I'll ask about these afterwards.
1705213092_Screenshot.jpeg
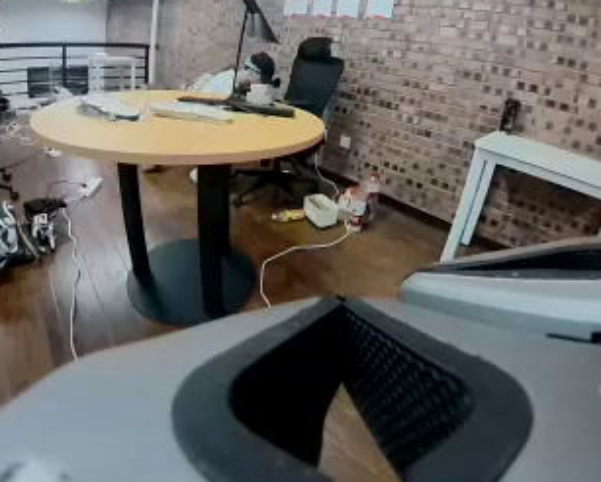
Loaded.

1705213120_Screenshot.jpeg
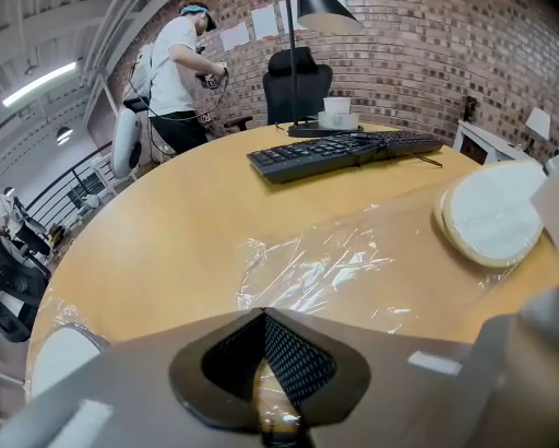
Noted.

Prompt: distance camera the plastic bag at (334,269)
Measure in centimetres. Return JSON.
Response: {"estimate_cm": 13}

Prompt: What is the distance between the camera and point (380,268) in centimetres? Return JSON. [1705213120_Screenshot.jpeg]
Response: {"estimate_cm": 12}

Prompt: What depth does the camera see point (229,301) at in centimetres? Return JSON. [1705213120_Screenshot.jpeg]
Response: {"estimate_cm": 12}

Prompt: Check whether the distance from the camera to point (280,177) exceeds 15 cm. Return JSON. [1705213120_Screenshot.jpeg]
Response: {"estimate": true}

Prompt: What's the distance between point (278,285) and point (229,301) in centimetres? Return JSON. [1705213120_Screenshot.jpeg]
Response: {"estimate_cm": 4}

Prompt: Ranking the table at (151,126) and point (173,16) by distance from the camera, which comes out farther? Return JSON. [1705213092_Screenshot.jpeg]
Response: {"estimate": "point (173,16)"}

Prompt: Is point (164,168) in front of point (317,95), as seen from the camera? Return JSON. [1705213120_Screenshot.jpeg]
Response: {"estimate": true}

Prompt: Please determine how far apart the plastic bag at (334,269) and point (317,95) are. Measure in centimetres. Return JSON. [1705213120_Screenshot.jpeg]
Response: {"estimate_cm": 124}

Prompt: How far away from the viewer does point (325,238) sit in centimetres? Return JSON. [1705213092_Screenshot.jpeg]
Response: {"estimate_cm": 182}

